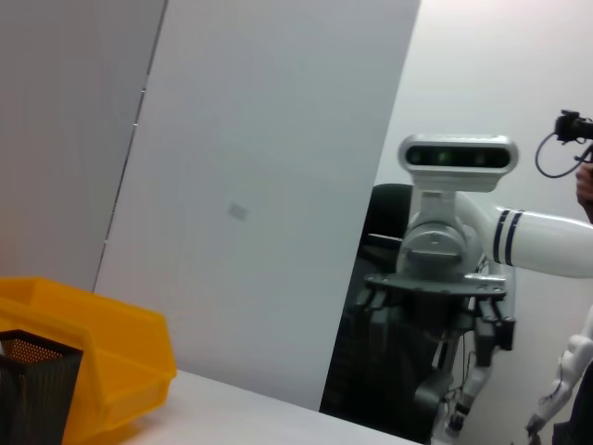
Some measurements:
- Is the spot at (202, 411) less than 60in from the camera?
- yes
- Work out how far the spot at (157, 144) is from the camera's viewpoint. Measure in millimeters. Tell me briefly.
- Along the camera's viewing axis, the spot at (157, 144) is 915mm out.
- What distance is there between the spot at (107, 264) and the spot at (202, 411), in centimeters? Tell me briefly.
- The estimated distance from the spot at (202, 411) to the spot at (107, 264) is 31.7cm.
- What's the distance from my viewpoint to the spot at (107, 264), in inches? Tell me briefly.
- The distance from the camera to the spot at (107, 264) is 36.1in.
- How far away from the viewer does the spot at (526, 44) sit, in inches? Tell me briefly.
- The distance between the lens and the spot at (526, 44) is 95.5in.
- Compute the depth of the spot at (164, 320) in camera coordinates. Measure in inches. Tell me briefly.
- The z-distance from the camera to the spot at (164, 320) is 25.7in.
